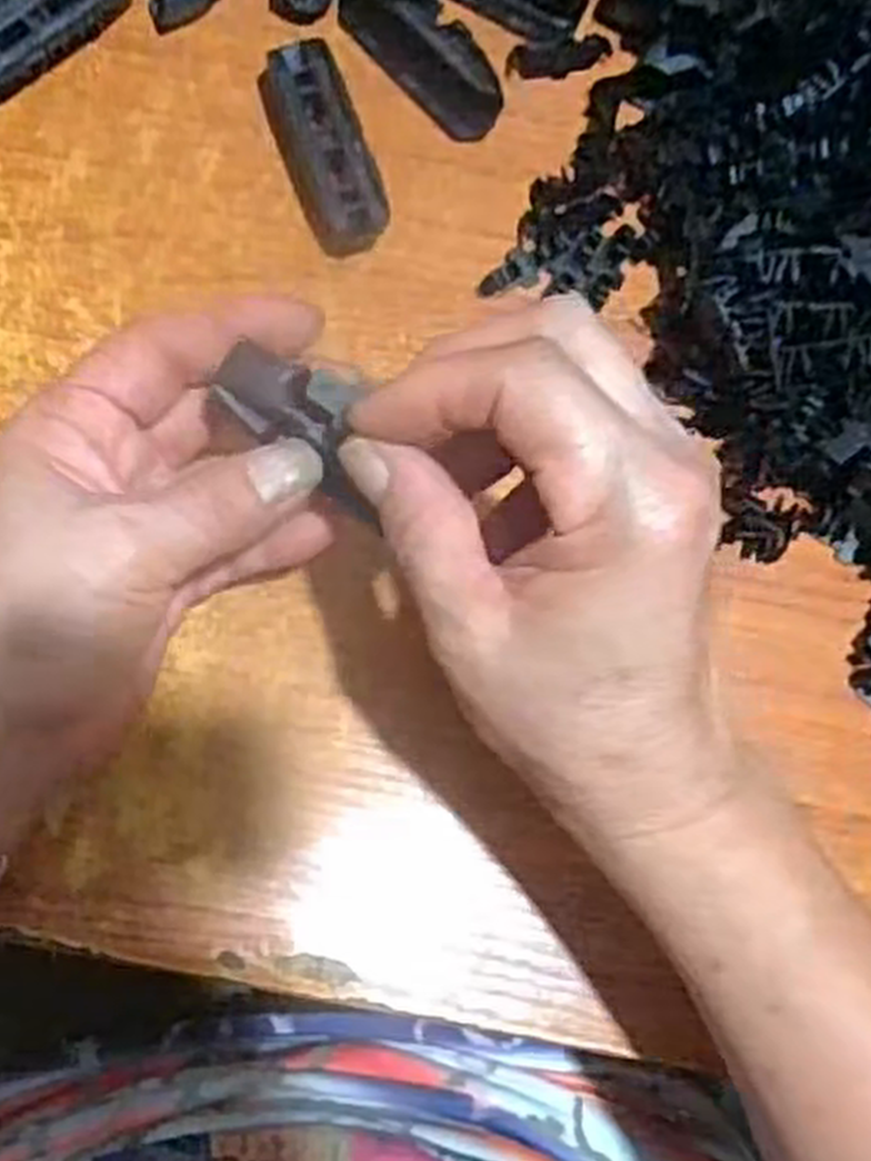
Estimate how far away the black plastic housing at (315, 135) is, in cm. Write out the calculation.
Opposite edges: (282, 45), (363, 252)
Physical size ≈ 7.5 cm
Size in pixels = √((363 − 282)² + (252 − 45)²) = 222 px
Focal length ≈ 1110 px
Distance from the camera = focal length × physical size ÷ size in pixels = 1110 × 7.5 ÷ 222 = 37.5 cm
